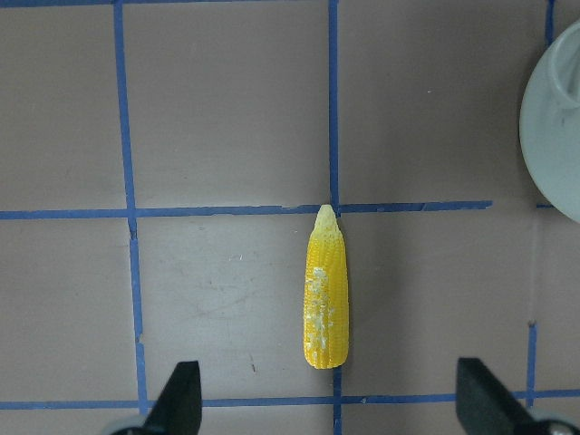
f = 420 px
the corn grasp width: 50 mm
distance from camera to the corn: 475 mm
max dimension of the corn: 187 mm
